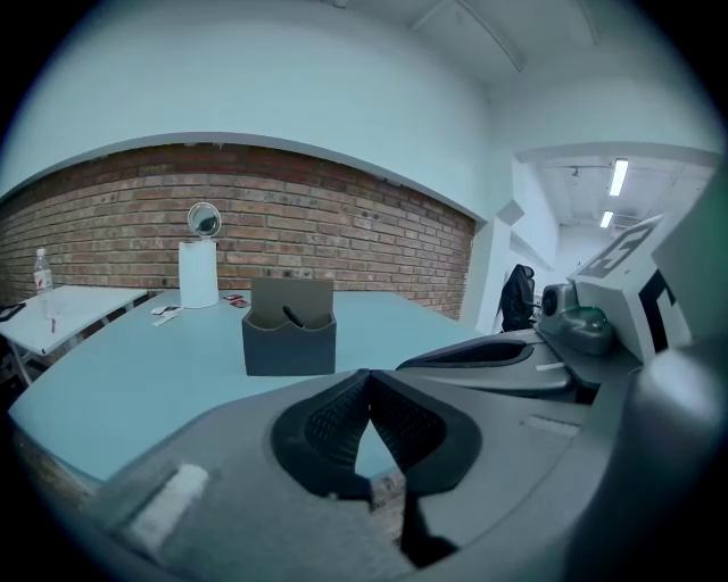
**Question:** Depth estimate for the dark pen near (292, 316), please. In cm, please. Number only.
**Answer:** 26.3

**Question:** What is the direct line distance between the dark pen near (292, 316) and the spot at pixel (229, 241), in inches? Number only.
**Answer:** 24.9

